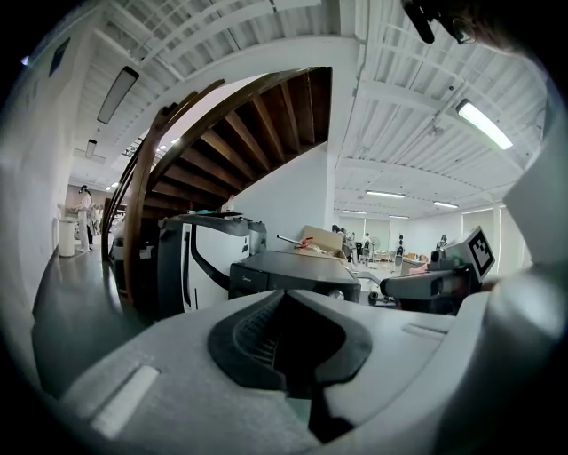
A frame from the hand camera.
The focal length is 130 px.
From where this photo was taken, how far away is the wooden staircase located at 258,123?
Maybe 4.0ft.
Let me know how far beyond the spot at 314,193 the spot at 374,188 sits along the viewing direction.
Estimated 5.7ft.
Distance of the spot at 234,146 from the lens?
It's roughly 4.6ft from the lens.
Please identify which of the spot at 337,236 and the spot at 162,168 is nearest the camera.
It's the spot at 162,168.
